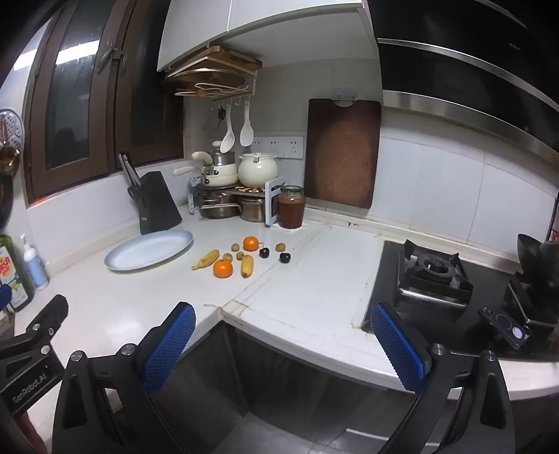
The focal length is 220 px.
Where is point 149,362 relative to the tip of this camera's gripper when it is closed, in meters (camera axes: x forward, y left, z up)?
(-0.069, 0.052, -0.010)

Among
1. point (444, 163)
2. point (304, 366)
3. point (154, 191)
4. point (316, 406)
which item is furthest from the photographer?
point (154, 191)

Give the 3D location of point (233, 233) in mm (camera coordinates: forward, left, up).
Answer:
(746, 172, 23)

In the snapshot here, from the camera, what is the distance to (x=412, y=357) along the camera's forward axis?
62 millimetres

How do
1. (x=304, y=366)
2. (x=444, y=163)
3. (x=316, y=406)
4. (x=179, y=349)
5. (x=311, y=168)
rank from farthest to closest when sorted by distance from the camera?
(x=311, y=168) → (x=444, y=163) → (x=316, y=406) → (x=304, y=366) → (x=179, y=349)

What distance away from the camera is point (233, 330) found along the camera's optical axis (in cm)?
44.5

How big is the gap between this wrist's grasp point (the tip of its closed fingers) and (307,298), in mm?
332

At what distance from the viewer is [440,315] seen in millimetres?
356

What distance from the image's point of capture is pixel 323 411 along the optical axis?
16.54 inches

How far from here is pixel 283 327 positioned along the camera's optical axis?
1.215 ft

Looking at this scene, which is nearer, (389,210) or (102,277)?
(102,277)

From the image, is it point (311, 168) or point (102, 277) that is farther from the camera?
point (311, 168)

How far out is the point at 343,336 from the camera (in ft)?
1.138

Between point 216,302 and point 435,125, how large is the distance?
83.3 cm

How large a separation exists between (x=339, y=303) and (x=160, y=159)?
3.009ft

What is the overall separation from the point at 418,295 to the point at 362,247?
27.5 centimetres

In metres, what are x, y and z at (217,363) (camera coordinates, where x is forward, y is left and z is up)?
(0.471, 0.167, -0.318)

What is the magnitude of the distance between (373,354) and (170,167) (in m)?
0.960

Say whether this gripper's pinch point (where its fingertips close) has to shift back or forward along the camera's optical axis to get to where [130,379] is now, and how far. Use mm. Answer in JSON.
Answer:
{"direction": "back", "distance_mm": 81}

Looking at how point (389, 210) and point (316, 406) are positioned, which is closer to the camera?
point (316, 406)

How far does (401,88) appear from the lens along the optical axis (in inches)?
17.28

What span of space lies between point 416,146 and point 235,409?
1.175 m

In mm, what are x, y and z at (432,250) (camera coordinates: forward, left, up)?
(542, -453, -33)

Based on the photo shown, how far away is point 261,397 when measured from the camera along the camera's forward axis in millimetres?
577

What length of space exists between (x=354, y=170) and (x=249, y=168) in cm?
38.5

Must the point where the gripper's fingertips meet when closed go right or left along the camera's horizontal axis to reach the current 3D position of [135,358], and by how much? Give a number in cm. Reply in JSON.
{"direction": "left", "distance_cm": 5.7}

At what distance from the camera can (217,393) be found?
19.78 inches
